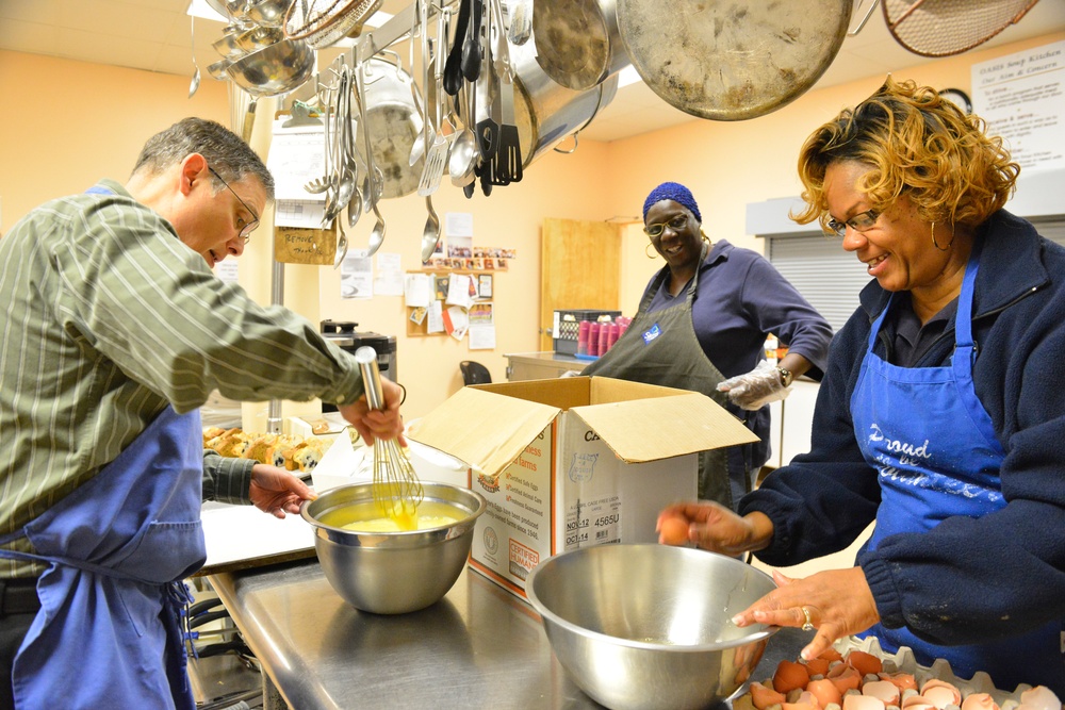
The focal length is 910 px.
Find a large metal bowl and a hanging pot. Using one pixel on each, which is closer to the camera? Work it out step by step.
Large metal bowl: at (392, 554), depth ≈ 131.0 cm
Hanging pot: at (392, 124), depth ≈ 208.7 cm
Comparison: 131.0 < 208.7
Closer: large metal bowl
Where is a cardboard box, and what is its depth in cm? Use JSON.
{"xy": [574, 463], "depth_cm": 134.8}
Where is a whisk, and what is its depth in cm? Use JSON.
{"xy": [389, 457], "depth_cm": 152.7}
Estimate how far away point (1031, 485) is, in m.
1.086
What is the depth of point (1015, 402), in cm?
114.8
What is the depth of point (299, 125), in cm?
218.7
